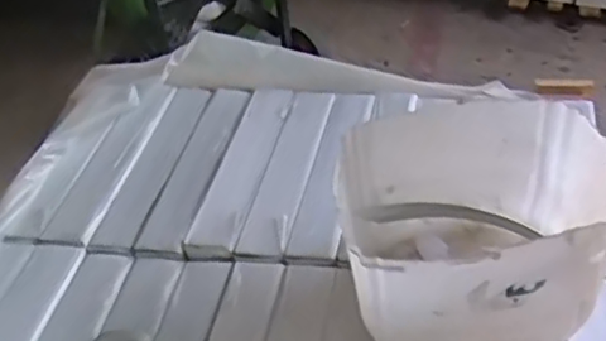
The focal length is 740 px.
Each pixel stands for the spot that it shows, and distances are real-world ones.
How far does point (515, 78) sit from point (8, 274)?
2129 mm

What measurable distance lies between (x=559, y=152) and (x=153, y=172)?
0.523 m

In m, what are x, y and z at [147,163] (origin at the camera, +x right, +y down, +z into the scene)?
(-0.206, -0.009, 1.005)

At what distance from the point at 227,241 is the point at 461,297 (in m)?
0.337

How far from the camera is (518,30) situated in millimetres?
2755

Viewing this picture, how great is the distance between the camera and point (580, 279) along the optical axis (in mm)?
625

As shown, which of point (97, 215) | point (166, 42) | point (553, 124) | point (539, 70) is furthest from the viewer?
point (539, 70)

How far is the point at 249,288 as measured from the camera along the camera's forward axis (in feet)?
2.659

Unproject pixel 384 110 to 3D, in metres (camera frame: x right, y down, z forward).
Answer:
(0.118, -0.087, 1.065)

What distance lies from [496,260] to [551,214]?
0.238m

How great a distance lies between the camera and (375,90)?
1.097 m

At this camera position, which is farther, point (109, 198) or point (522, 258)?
point (109, 198)

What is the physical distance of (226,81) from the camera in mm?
1164

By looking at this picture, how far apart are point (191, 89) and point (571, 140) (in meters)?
0.616

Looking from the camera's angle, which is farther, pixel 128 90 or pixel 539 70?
pixel 539 70

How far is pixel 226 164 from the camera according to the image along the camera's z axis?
96.2 centimetres

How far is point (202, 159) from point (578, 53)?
6.707 ft

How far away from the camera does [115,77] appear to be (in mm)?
1106

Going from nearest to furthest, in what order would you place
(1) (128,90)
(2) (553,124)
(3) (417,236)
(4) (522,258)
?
(4) (522,258) < (2) (553,124) < (3) (417,236) < (1) (128,90)

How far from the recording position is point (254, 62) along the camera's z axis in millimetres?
1154

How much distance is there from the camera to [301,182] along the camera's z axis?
94.8 cm

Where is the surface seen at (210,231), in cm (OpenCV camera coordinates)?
(-10.8, 7.2, 88.4)
